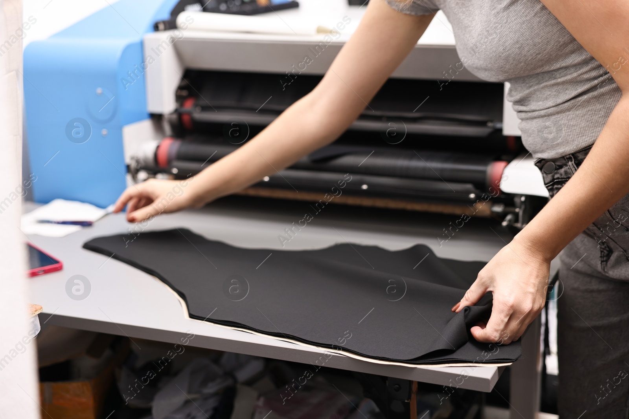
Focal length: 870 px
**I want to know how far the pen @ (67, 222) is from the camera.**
Roughly 1.75 metres.

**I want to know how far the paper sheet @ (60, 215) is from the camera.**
Roughly 1.78 metres.

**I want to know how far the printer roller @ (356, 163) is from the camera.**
Roughly 1.64 metres.

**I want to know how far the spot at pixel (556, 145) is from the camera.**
Roughly 1.29 metres.

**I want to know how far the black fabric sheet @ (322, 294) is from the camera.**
Roughly 1.42 metres.

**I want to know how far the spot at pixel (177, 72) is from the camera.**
Roughly 1.81 metres.

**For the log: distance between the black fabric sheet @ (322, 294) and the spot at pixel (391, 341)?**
Close to 0.18 metres.

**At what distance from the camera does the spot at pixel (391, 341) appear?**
The depth is 1.28 metres.

